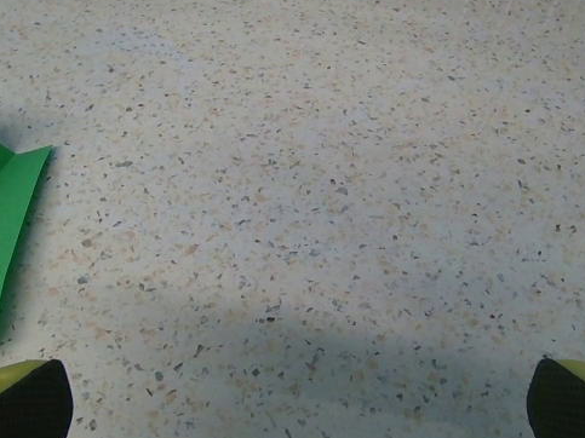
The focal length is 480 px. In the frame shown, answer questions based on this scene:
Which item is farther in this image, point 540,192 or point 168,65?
point 168,65

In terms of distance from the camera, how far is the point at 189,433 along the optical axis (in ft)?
0.50

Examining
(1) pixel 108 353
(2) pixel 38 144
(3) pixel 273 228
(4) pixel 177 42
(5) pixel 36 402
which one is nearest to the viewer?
(5) pixel 36 402

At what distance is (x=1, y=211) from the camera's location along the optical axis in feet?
0.65

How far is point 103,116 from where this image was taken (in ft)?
0.78

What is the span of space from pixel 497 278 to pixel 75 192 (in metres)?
0.18

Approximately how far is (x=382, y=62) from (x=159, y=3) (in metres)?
0.15

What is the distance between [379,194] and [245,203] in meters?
0.06

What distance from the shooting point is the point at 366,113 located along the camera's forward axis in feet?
0.81

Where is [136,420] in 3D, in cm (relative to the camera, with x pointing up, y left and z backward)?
(-6.6, 5.1, -15.5)

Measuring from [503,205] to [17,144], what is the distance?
22.9 cm

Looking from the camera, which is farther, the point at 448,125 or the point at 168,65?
the point at 168,65

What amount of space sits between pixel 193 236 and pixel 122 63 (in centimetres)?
12.9

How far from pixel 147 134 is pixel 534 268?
18.5 centimetres

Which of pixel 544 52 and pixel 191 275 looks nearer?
pixel 191 275

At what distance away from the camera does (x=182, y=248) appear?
19.4 cm

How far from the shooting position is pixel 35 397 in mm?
84

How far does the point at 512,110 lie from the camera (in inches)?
9.85

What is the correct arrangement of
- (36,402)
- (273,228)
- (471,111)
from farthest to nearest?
1. (471,111)
2. (273,228)
3. (36,402)

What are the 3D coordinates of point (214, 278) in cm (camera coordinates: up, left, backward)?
(-2.3, 3.0, -18.6)

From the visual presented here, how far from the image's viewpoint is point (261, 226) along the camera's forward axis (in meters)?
0.20

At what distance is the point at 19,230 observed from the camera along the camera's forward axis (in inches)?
7.61

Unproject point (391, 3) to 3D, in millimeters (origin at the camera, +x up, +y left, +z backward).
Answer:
(143, -66, -310)
